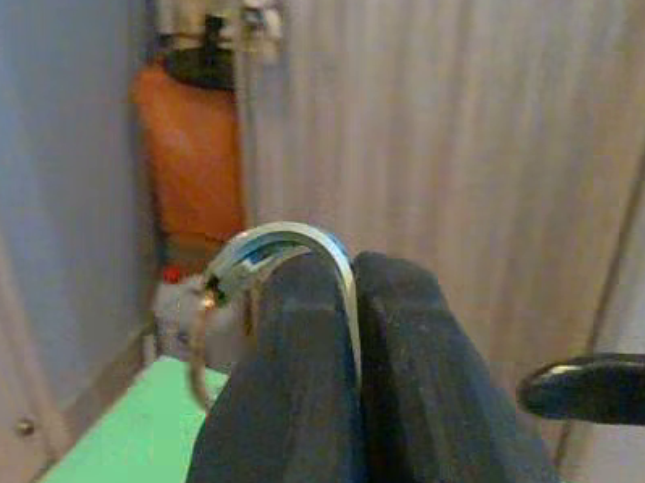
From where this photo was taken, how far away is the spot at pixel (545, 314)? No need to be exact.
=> The image puts the spot at pixel (545, 314) at a depth of 90cm.
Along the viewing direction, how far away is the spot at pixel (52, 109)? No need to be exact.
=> The distance from the camera to the spot at pixel (52, 109) comes out to 93cm.
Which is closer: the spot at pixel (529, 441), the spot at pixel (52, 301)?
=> Looking at the spot at pixel (529, 441) and the spot at pixel (52, 301), what sits nearer the lens is the spot at pixel (529, 441).
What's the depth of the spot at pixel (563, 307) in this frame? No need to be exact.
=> From the lens, the spot at pixel (563, 307) is about 89cm away.
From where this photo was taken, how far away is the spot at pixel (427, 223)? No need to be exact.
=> In camera coordinates, the spot at pixel (427, 223) has a depth of 89cm.
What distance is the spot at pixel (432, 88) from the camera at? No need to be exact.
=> The spot at pixel (432, 88) sits 80cm from the camera.
